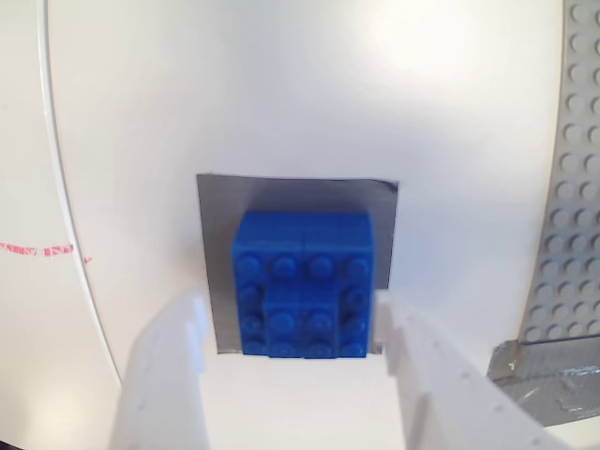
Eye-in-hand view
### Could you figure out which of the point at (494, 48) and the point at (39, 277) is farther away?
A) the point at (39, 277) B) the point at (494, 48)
A) the point at (39, 277)

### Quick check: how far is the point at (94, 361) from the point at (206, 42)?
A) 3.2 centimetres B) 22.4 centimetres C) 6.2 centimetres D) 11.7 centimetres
D) 11.7 centimetres

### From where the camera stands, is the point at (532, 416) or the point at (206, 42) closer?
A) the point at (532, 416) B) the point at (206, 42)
B) the point at (206, 42)

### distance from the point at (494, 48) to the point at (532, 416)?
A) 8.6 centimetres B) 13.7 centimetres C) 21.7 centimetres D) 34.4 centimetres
B) 13.7 centimetres

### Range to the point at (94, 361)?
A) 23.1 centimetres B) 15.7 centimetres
B) 15.7 centimetres

